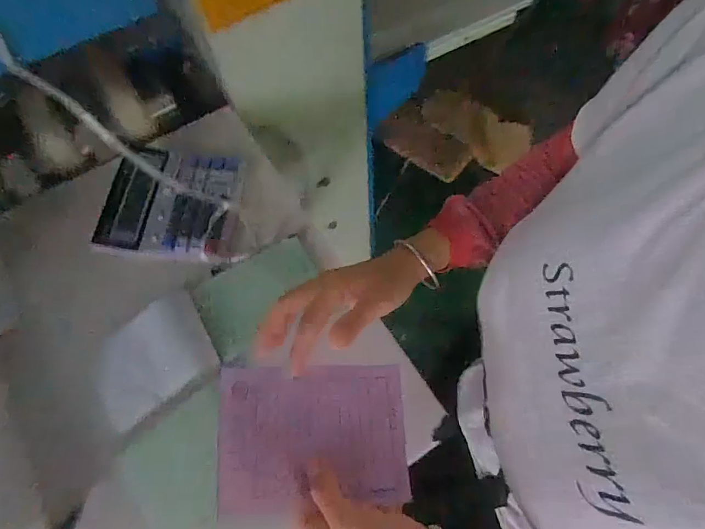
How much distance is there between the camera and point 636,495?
203mm

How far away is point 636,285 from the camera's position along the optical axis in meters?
0.22

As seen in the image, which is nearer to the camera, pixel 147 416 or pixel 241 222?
pixel 147 416

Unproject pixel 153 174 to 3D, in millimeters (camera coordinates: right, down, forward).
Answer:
(-257, -117, 554)

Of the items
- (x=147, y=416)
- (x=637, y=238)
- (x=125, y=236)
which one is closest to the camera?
(x=637, y=238)

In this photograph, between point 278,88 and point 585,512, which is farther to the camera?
point 278,88

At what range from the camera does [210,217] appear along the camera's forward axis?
0.54 metres

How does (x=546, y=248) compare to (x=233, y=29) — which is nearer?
(x=546, y=248)

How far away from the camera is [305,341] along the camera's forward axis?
0.36 meters

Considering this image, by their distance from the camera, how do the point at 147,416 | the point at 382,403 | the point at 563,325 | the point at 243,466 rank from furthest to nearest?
the point at 147,416 > the point at 382,403 > the point at 243,466 > the point at 563,325

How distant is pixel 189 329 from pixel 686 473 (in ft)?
1.52

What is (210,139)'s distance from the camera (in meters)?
0.69

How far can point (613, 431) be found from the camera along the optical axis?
0.724ft

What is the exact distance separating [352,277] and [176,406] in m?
0.27

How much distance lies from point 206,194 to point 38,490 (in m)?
0.36

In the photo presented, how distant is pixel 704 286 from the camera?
0.627 feet

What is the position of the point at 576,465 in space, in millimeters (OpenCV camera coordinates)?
(121, 108, 232)

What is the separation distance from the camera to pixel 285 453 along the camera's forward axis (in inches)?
12.76

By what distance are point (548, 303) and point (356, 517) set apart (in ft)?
0.63

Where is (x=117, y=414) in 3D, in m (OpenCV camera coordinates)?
(-0.255, 0.162, 0.464)

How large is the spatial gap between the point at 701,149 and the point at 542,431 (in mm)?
175

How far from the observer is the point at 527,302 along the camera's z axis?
0.29m

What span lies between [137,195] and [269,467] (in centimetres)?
39.4
